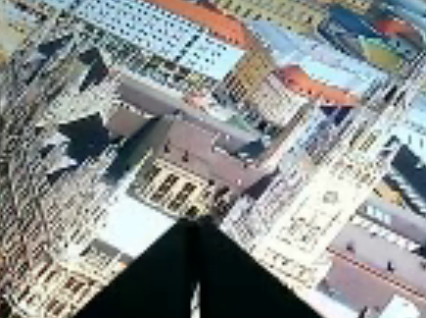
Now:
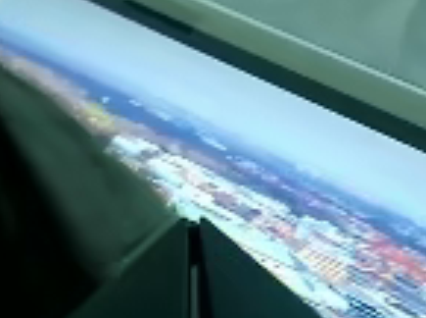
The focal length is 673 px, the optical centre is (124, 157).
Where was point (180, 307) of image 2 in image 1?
on the gripper
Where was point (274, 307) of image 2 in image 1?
on the gripper
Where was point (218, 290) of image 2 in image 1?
on the gripper
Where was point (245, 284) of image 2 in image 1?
on the gripper
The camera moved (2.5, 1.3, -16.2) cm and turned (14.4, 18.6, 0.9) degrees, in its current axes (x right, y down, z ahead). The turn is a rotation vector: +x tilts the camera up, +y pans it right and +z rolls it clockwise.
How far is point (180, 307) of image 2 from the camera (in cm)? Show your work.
Match in image 1: it moves with the camera, so can't triangulate
Depth ≈ 11.7 cm
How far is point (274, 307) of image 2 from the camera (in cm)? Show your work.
Match in image 1: it moves with the camera, so can't triangulate
Depth ≈ 11.8 cm
